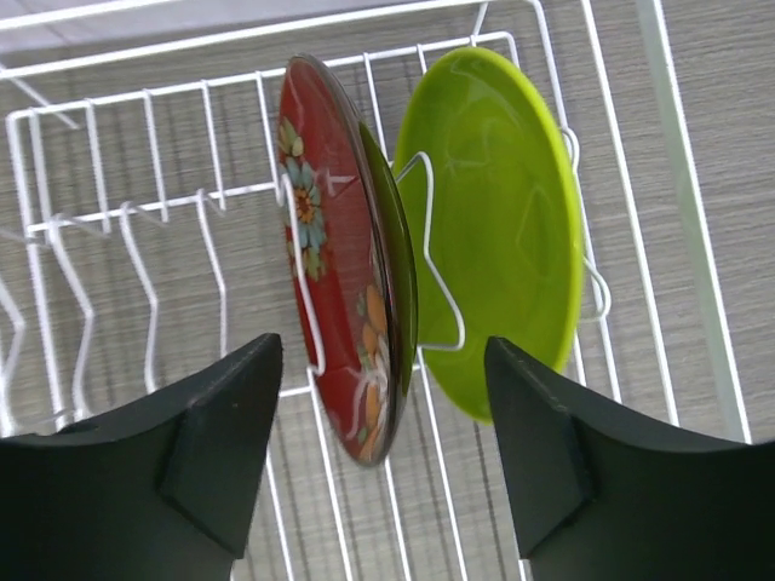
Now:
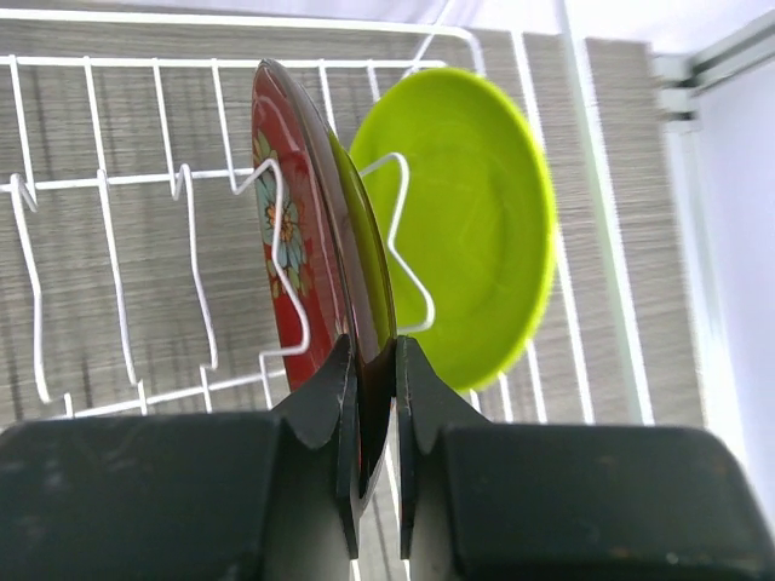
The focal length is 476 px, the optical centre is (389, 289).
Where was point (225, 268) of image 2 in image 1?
[283, 277]
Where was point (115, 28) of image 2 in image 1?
[178, 55]
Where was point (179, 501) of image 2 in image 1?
on the gripper
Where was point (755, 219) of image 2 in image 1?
out of view
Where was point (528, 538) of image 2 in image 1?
on the gripper
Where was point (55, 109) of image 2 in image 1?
[131, 140]
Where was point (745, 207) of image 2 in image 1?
out of view
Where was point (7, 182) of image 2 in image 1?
[97, 210]
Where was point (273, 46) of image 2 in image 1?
[323, 46]
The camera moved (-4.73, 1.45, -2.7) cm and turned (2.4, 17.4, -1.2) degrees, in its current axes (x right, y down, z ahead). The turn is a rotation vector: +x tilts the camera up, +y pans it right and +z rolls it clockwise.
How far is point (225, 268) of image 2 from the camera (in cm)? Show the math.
Match in image 1: (283, 277)
Lens distortion: small
Corrected for the turn = (283, 277) rotated by (-2.4, -17.4, 1.2) degrees = (115, 293)
Parallax in x = 115 − 225 = -110 px
Pixels from centre = 115 − 389 = -274 px
Depth = (focal length × move right − pixels from centre × move ahead) ÷ parallax = (476 × (-4.73) − (-274) × (-2.7)) ÷ (-110) = (-2251.48 − 739.8) ÷ (-110) = -2991.28 ÷ (-110) = 27.2 cm
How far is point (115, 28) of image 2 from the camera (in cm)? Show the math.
Match in image 1: (178, 55)
Lens distortion: small
Corrected for the turn = (178, 55) rotated by (-2.4, -17.4, 1.2) degrees = (-15, 26)
Parallax in x = -15 − 115 = -130 px
Pixels from centre = -15 − 389 = -404 px
Depth = (focal length × move right − pixels from centre × move ahead) ÷ parallax = (476 × (-4.73) − (-404) × (-2.7)) ÷ (-130) = (-2251.48 − 1090.8) ÷ (-130) = -3342.28 ÷ (-130) = 25.7 cm
